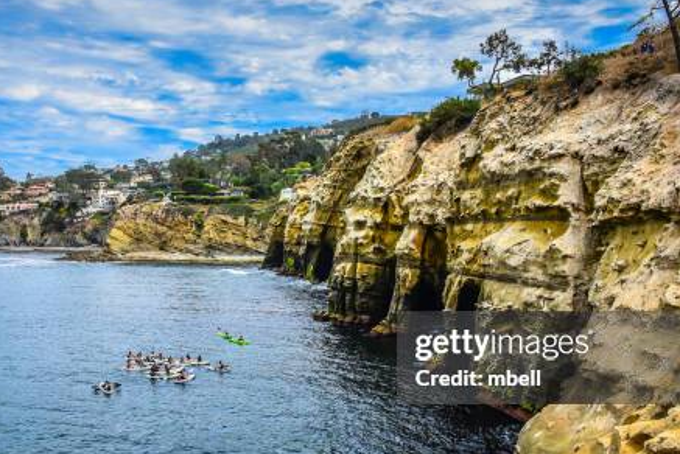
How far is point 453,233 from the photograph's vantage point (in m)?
57.2

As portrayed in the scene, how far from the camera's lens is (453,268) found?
52.9 meters

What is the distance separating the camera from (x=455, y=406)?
4274cm

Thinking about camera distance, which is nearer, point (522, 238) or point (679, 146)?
point (679, 146)

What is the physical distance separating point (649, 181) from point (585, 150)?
821 cm

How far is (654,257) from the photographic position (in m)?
29.5

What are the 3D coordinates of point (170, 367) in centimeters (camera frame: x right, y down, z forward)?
(-1306, 1084, 5226)

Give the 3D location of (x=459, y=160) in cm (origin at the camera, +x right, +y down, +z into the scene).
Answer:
(1007, -554, 5890)

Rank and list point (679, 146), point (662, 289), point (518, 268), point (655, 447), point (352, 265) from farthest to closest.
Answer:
point (352, 265) > point (518, 268) > point (679, 146) > point (662, 289) > point (655, 447)

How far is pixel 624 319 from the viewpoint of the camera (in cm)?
2917

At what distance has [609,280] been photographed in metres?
33.3

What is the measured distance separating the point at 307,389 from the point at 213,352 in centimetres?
1575

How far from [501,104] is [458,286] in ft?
53.7

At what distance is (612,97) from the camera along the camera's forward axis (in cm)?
4452

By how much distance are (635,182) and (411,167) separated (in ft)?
142

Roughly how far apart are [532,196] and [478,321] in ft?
28.5

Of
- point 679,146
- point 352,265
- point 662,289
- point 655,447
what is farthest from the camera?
point 352,265

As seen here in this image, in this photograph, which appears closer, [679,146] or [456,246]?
[679,146]

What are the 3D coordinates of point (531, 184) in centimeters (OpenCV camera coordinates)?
(1226, -272, 4500)

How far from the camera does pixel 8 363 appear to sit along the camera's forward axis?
181 ft

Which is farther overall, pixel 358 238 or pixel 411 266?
pixel 358 238

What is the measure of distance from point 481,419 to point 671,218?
52.7 ft

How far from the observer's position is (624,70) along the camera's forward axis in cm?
4664
